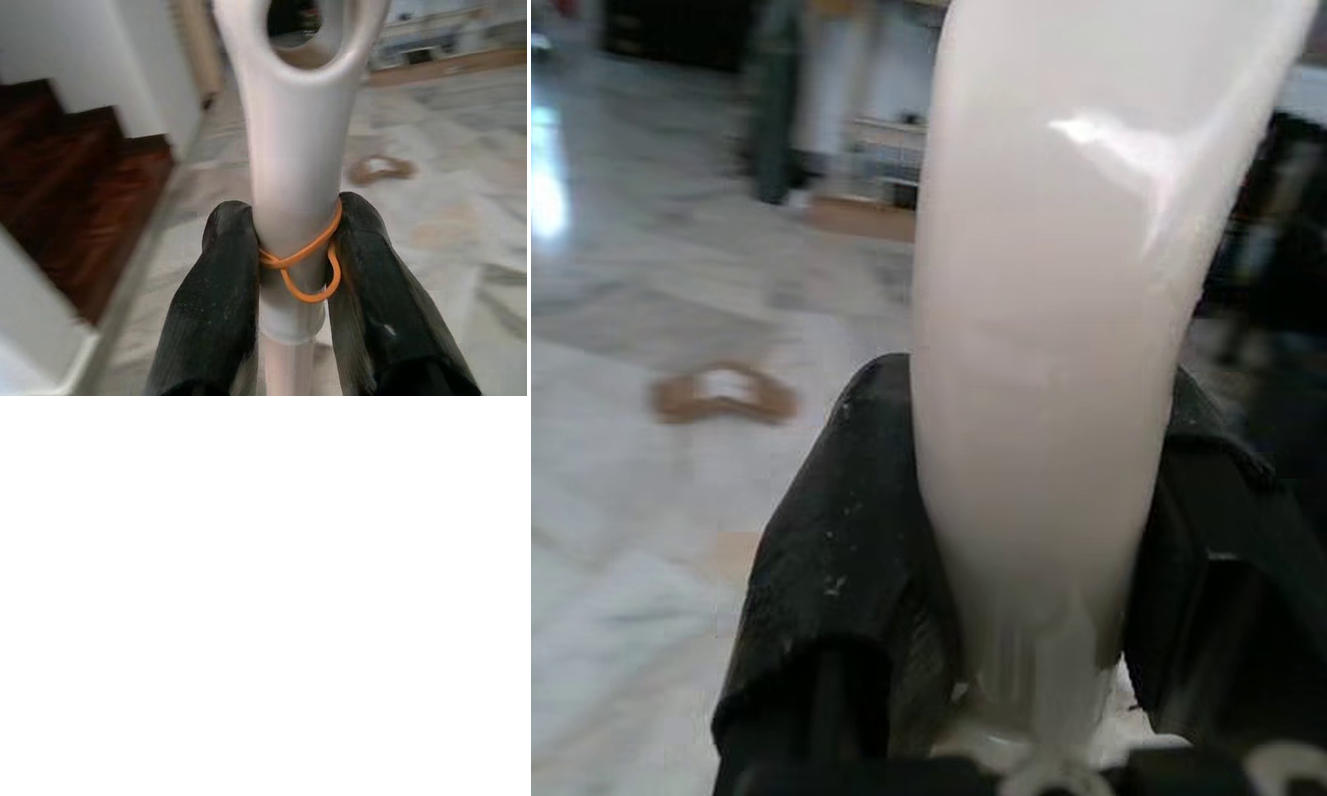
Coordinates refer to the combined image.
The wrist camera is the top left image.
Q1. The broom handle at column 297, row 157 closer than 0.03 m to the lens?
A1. nope

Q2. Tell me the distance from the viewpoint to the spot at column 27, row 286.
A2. 0.785 m

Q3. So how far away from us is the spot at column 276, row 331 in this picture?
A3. 0.105 m

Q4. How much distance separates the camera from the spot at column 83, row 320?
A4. 0.879 m

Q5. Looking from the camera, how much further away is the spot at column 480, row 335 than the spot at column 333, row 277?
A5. 0.756 m

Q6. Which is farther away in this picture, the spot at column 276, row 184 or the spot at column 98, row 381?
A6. the spot at column 98, row 381

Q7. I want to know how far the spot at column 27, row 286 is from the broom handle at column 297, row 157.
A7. 0.941 m

